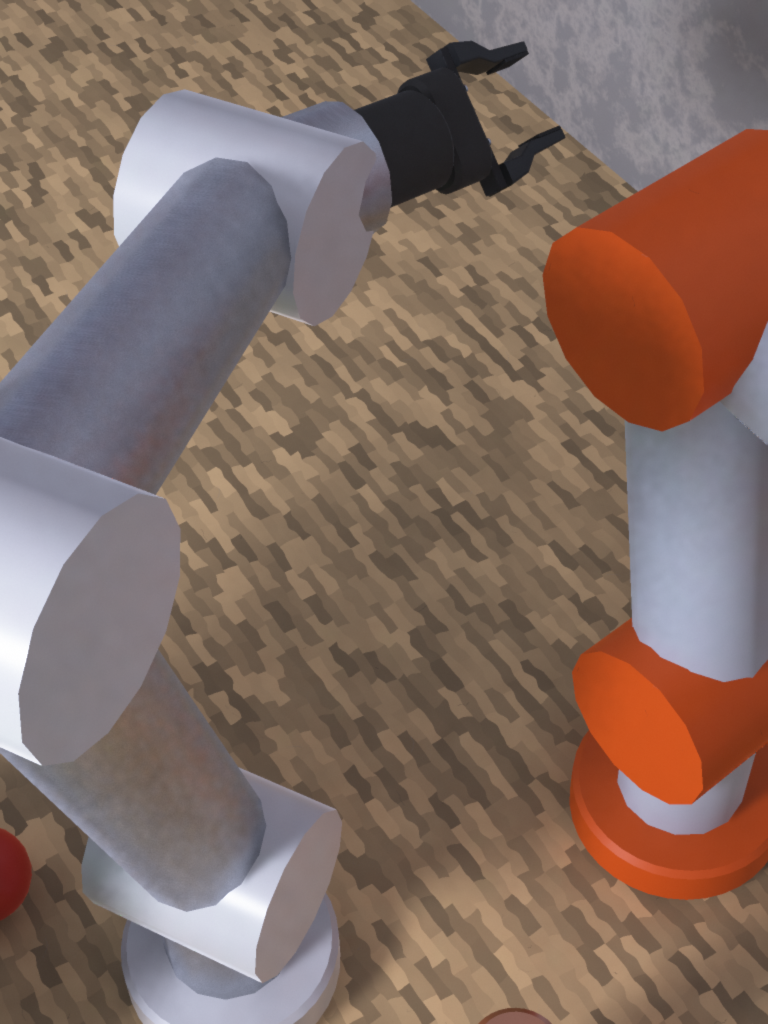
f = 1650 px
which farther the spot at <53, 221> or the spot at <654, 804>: the spot at <53, 221>
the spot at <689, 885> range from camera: 105.6 centimetres
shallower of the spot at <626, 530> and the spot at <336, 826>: the spot at <336, 826>
